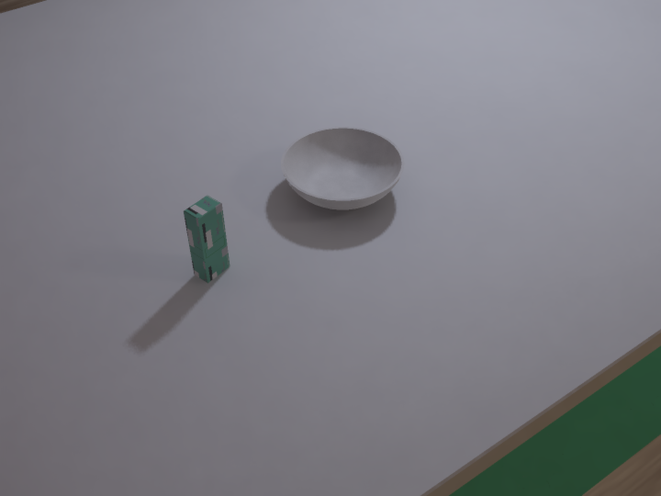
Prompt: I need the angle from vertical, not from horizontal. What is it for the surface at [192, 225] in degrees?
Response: Approx. 0 degrees

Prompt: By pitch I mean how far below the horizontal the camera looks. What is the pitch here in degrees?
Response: Approx. 42 degrees

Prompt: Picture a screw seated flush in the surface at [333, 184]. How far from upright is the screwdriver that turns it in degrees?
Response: Approx. 0 degrees

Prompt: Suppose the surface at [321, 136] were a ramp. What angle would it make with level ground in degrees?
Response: Approx. 67 degrees

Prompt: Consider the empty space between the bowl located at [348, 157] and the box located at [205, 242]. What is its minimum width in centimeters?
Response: Approx. 10.3 centimetres

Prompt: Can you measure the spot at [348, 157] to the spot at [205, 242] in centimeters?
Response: Approx. 24.1 centimetres

